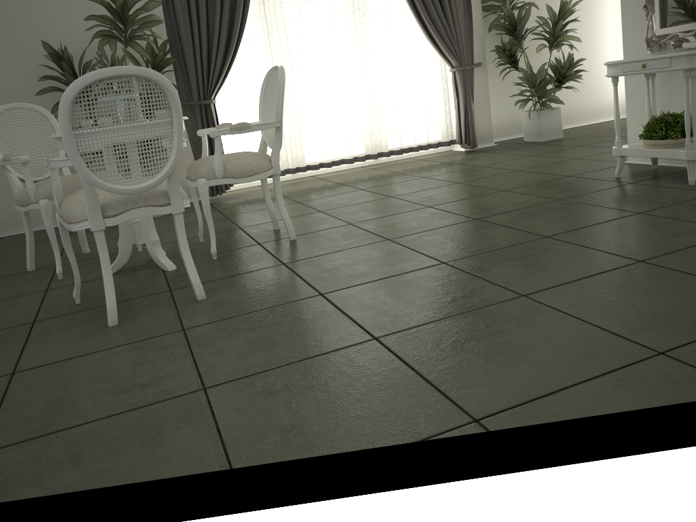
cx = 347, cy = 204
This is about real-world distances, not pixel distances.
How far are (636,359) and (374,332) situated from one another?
84 cm

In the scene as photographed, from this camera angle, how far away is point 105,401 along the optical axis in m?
1.87

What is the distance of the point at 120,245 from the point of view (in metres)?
3.44

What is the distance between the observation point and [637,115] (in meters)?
4.60

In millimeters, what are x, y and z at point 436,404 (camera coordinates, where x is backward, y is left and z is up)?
(-1585, -234, -529)

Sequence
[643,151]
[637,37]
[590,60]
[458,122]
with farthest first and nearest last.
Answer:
[590,60]
[458,122]
[637,37]
[643,151]

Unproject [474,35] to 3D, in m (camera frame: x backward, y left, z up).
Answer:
(-6.84, -1.44, 1.92)

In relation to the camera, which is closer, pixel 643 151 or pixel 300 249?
pixel 300 249

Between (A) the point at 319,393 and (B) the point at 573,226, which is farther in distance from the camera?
(B) the point at 573,226

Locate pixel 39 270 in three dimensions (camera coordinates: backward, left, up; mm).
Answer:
(-3802, 1957, -422)

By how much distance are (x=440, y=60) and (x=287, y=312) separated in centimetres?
483

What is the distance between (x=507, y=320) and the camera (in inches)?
81.0

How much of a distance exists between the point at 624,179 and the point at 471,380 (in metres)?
2.96

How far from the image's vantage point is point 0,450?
166cm

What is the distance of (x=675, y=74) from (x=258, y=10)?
12.2 feet

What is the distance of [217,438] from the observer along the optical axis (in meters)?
1.57

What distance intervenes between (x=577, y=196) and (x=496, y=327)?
207cm

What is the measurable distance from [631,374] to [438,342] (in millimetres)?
585

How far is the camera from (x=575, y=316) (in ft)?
6.61

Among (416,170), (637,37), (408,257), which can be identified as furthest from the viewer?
(416,170)

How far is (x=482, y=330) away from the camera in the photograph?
2.00 m

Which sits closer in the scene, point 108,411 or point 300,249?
point 108,411

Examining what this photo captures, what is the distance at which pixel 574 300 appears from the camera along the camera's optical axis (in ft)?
7.05
